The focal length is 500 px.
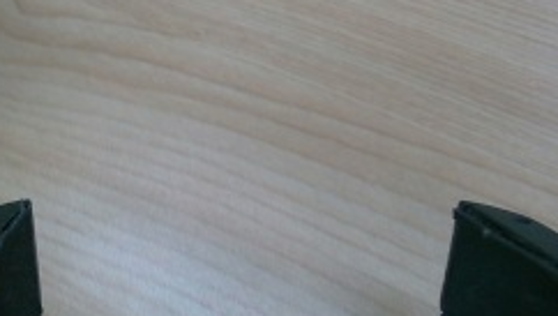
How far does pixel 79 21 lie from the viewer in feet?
0.561

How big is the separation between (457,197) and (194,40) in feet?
0.309

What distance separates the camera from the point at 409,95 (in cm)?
16.0

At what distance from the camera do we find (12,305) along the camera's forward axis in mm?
76

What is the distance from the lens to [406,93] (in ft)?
0.527

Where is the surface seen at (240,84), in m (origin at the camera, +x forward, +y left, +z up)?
(0.160, 0.012, 0.023)

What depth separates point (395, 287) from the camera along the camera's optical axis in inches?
5.06

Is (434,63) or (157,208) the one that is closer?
(157,208)

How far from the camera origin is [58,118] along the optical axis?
0.150 m

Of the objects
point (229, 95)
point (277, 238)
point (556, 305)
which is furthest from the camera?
point (229, 95)

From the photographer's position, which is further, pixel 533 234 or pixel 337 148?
pixel 337 148

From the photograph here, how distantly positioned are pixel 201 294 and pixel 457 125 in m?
0.088

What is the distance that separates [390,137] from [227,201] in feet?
0.168

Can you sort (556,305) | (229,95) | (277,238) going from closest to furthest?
1. (556,305)
2. (277,238)
3. (229,95)

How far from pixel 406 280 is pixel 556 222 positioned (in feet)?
0.141

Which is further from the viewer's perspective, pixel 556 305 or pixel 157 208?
pixel 157 208

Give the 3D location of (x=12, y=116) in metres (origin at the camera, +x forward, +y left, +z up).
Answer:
(0.149, 0.084, 0.014)

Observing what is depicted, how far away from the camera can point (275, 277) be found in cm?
12.8

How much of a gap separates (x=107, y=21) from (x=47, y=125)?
0.046 m

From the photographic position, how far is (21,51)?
16.3cm

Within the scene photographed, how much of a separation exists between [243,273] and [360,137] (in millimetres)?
53

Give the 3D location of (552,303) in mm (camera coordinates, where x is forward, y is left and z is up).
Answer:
(75, -38, -20)

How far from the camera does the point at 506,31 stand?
175 mm
